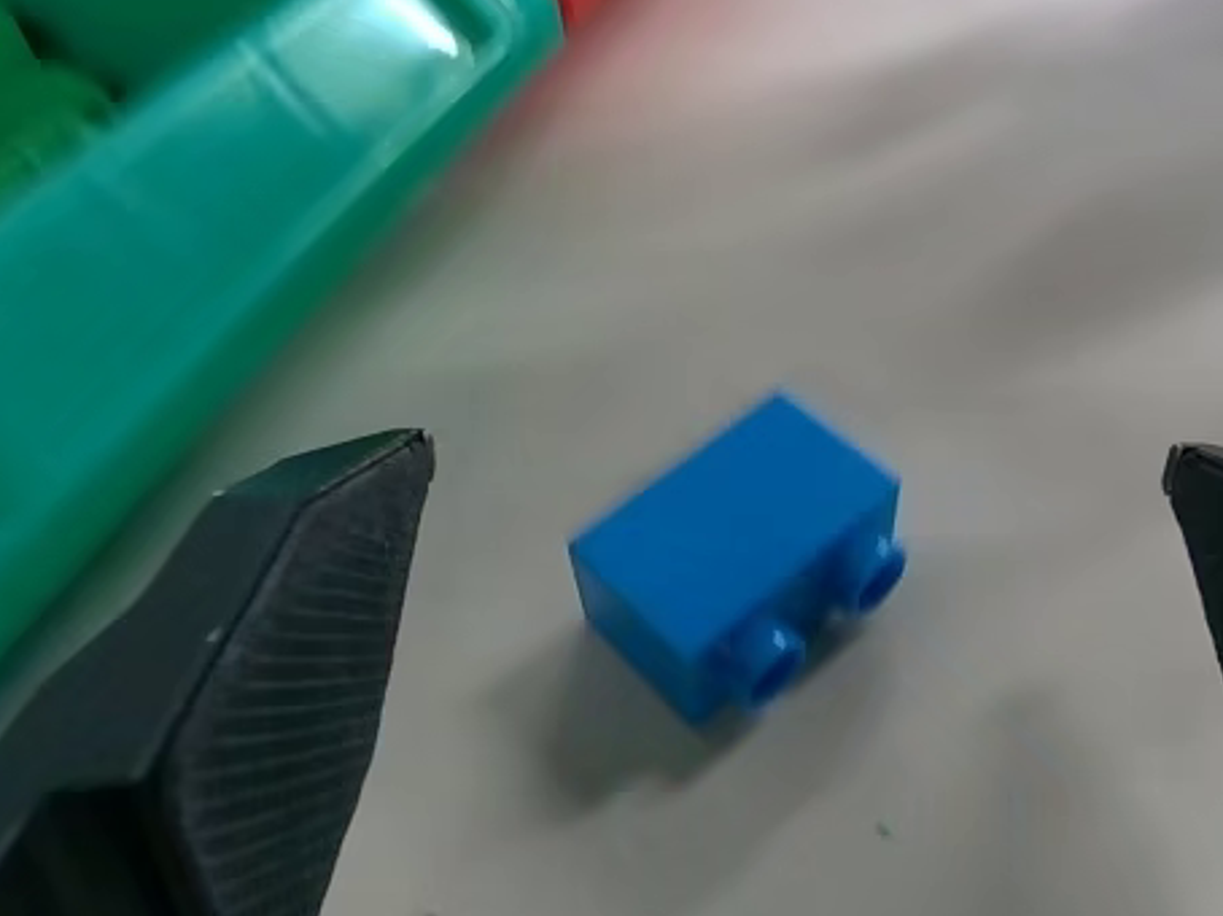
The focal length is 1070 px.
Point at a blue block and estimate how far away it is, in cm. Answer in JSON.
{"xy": [758, 545], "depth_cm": 10.8}
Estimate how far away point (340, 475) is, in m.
0.082
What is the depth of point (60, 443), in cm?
10.5
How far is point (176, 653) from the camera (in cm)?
6.1
